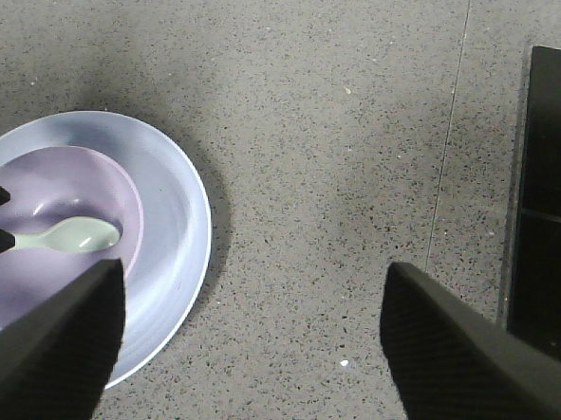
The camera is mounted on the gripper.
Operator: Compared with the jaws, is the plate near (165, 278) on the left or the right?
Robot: left
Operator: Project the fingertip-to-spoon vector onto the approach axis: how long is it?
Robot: 22.1 cm
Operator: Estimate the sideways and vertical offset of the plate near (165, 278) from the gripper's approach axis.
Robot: left 6.9 cm / down 13.1 cm
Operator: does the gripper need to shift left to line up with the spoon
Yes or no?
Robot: yes
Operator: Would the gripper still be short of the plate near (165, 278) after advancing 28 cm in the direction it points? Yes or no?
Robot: no
